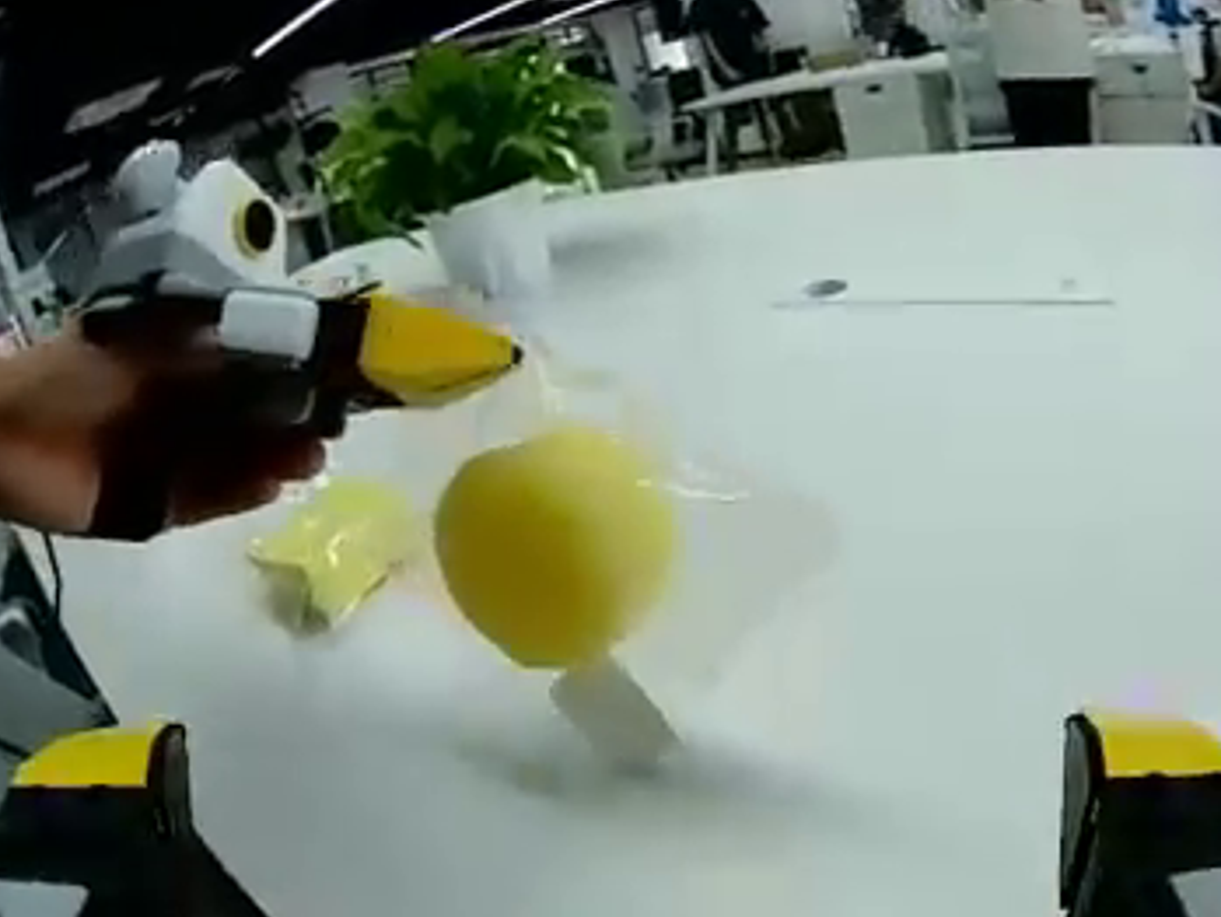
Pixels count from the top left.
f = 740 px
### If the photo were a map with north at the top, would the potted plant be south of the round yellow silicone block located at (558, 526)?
no

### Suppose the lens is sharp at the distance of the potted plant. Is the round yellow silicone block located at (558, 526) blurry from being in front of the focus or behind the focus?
in front of the focus

